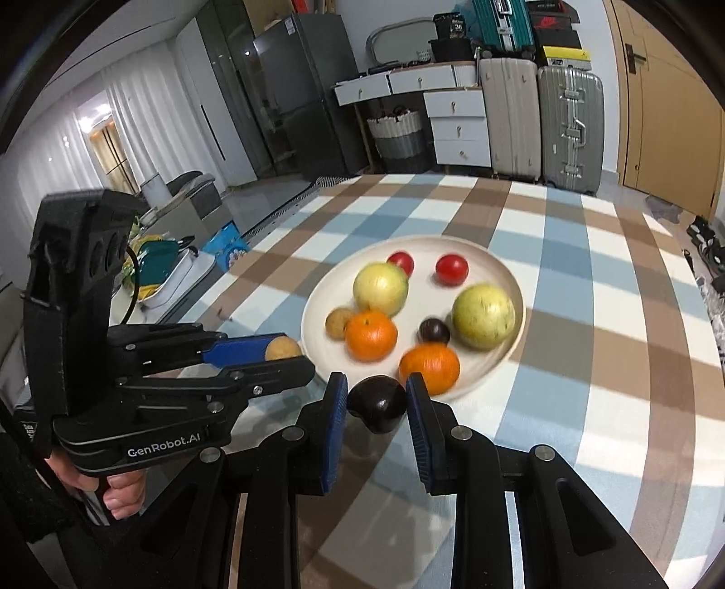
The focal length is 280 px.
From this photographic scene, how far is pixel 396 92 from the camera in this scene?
138.8 centimetres

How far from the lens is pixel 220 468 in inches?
2.37

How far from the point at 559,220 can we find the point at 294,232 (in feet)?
1.399

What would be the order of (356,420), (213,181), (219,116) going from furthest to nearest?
(219,116) → (213,181) → (356,420)

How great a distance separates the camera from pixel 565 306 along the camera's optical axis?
22.3cm

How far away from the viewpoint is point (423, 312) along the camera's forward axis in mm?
254

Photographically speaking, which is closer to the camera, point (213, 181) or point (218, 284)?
point (218, 284)

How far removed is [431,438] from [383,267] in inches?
6.91

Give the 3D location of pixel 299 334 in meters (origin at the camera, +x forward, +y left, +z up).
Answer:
(0.276, 0.077, -0.021)

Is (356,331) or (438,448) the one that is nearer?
(438,448)

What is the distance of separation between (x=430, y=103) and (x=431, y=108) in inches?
1.43

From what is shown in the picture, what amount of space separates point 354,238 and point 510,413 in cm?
30.7

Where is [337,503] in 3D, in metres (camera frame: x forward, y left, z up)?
(0.156, 0.025, -0.128)

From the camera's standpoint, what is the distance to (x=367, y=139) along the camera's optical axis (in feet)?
6.532

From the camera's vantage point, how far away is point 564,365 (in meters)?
0.185

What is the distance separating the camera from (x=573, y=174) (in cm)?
115.4

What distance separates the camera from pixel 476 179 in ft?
1.504

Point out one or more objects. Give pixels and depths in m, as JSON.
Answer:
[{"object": "dark purple fruit", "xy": [377, 403], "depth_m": 0.116}]
